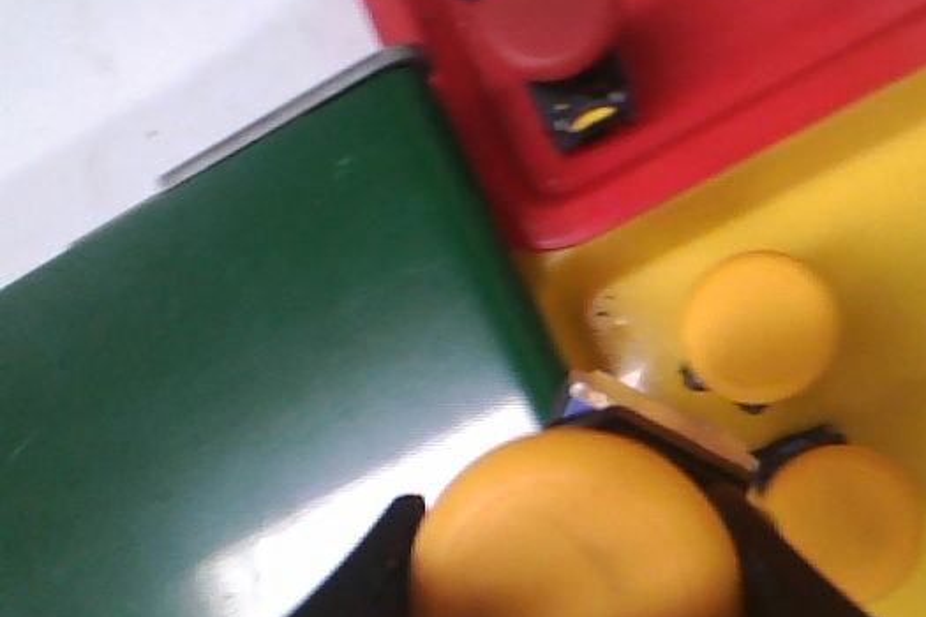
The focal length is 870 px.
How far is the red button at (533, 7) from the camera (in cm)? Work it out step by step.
Actual size ≈ 3.6 cm
Endpoints: (480, 7), (616, 7)
Apparent size = 616 - 480 = 136 px
Depth = focal length · actual size / apparent size = 870 · 3.6 / 136 = 23.0 cm
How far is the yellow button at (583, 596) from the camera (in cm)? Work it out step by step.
Actual size ≈ 3.6 cm
Endpoints: (411, 596), (739, 596)
Apparent size = 739 - 411 = 328 px
Depth = focal length · actual size / apparent size = 870 · 3.6 / 328 = 9.5 cm
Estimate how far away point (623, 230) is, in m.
0.271
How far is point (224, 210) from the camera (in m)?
0.244
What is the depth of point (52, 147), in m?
0.333
